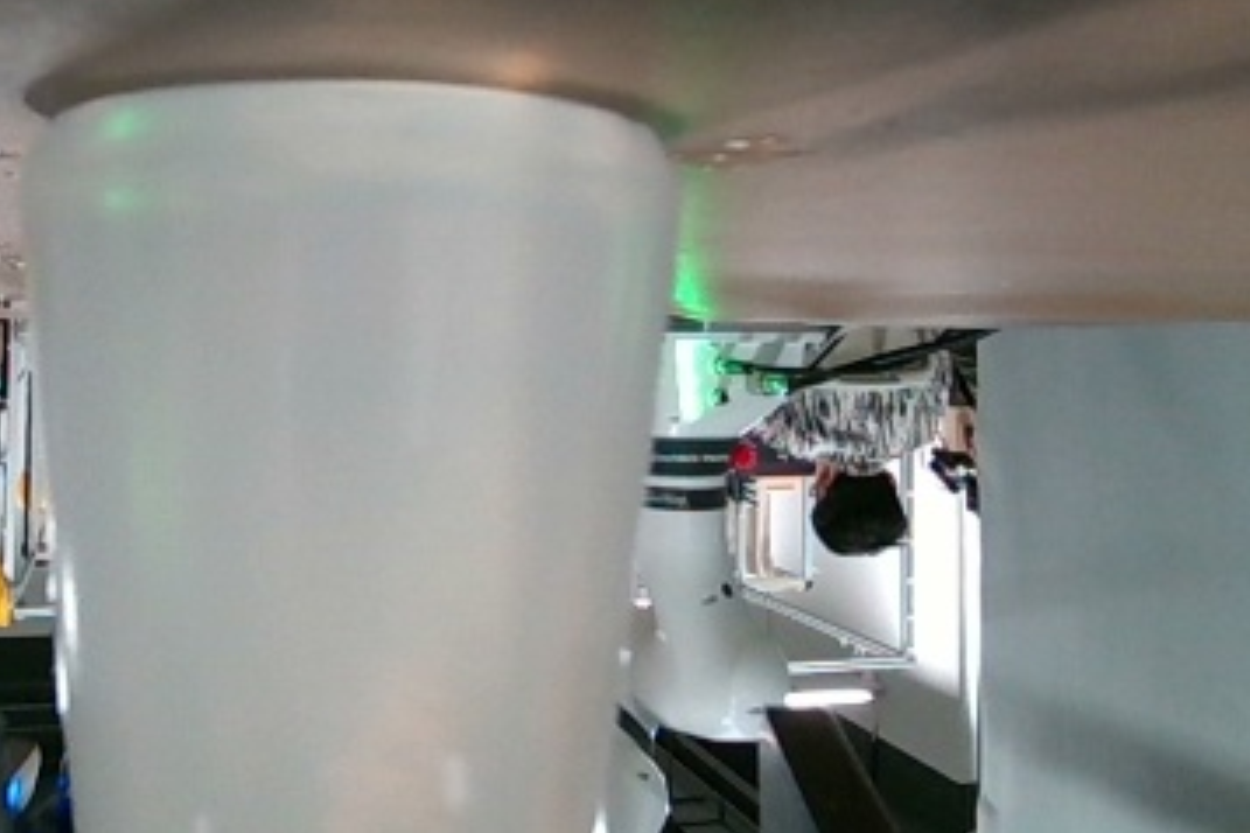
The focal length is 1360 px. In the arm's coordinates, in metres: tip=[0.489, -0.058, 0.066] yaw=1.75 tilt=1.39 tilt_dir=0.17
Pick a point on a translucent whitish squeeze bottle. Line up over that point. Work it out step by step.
Translucent whitish squeeze bottle: pixel (348, 547)
Spot straight below the gripper: (401, 219)
Gap right in the image ≈ -0.002 m
Gap up in the image ≈ 0.047 m, after correcting for the viewing angle (in raw pixels, the point is below the landing spot)
Image right, in the arm's axes = (cos(yaw), sin(yaw)) = (cos(1.75), sin(1.75)) = (-0.178, 0.984)
Image up, in the arm's axes = (-sin(yaw), cos(yaw)) = (-0.984, -0.178)
Move = gap right · image right + gap up · image up = -0.002 · (-0.178, 0.984) + 0.047 · (-0.984, -0.178) = (-0.046, -0.010) m
New position = tip + move = (0.489, -0.058) + (-0.046, -0.010) = (0.443, -0.068) m
Distance to move = √((-0.046)² + (-0.010)²) = 0.047 m
Lined up to begin with (within 0.02 m)? 0.047 ≥ 0.02, so no
